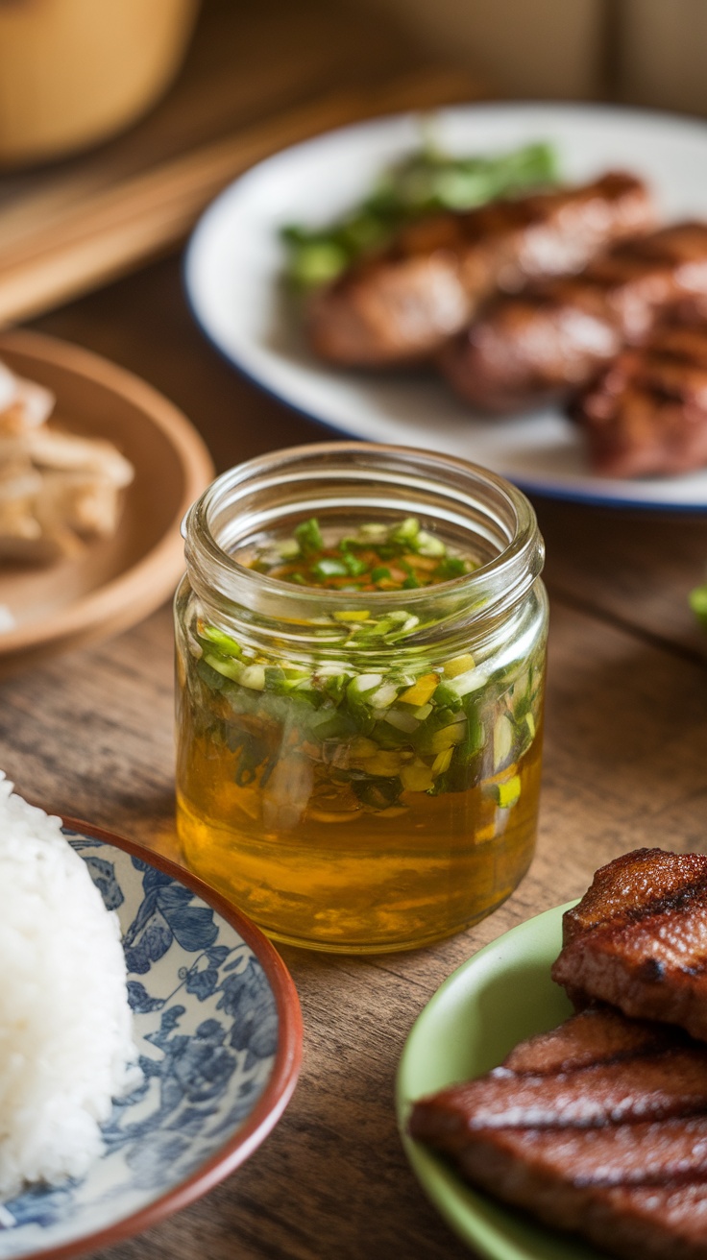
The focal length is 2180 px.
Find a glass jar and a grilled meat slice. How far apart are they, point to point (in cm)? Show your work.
Glass jar: pixel (360, 699), depth: about 40.0 cm
Grilled meat slice: pixel (467, 267), depth: about 65.7 cm
Gap across the image: about 12.6 cm
Depth gap = 65.7 - 40.0 = 25.7 cm
Total distance = sqrt(gap across the image^2 + depth gap^2) = sqrt(12.6^2 + 25.7^2) = 28.6 cm
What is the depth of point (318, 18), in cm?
85.8
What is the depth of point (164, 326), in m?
0.694
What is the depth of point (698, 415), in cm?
57.3
